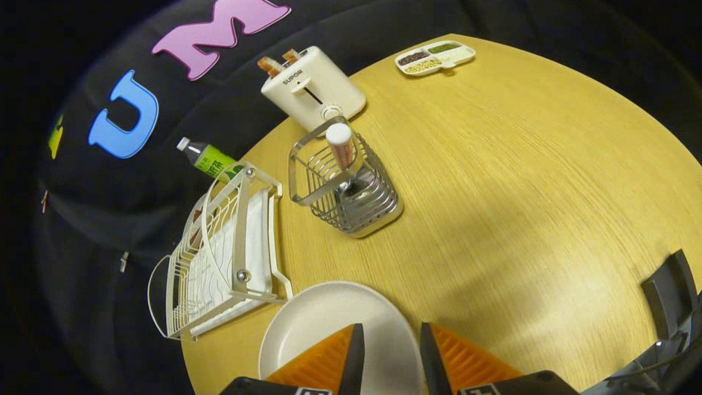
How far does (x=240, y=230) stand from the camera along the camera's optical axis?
28.5 centimetres

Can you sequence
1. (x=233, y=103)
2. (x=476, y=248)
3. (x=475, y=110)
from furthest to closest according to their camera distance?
(x=233, y=103)
(x=475, y=110)
(x=476, y=248)

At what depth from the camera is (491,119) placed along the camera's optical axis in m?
0.254

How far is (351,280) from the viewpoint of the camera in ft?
0.798

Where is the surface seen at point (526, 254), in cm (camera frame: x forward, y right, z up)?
(15.5, 14.1, -4.9)

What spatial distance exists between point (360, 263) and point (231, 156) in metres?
0.700

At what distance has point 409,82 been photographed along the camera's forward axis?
1.337ft

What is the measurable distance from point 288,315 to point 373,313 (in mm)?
106

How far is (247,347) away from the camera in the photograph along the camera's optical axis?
288 mm

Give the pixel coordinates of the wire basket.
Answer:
(345, 181)

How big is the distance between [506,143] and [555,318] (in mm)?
207

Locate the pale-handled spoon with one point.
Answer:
(342, 149)

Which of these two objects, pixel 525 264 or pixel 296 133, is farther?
pixel 296 133

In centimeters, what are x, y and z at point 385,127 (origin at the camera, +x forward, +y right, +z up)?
(35.8, 4.8, 12.4)

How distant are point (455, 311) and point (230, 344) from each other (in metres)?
0.388

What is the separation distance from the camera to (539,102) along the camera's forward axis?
0.737ft

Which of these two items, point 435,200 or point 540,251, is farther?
point 435,200

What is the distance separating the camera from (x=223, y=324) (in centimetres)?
35.2

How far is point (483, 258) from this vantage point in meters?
0.177
